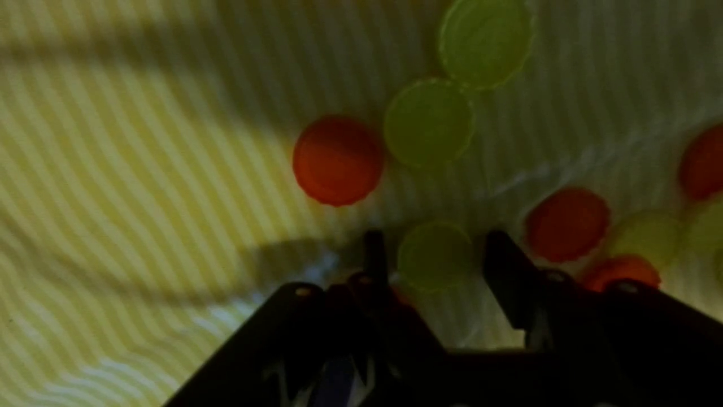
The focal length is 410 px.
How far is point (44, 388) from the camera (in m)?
0.171
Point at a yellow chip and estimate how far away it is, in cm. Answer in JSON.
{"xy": [434, 259], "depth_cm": 16.2}
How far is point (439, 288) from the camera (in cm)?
16.7
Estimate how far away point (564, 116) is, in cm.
14.5
